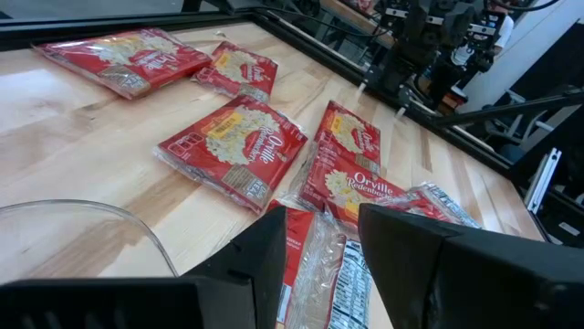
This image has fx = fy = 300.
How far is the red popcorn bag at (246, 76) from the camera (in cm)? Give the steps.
True size ≈ 9.6 cm
Edge pixels: (212, 62), (272, 87)
Size in pixels = √((272 - 212)² + (87 - 62)²) = 65 px
Depth = focal length × true size / size in pixels = 300 × 9.6 / 65 = 44.3 cm
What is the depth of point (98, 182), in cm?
21.8
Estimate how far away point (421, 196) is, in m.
0.419
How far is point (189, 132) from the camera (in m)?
0.300
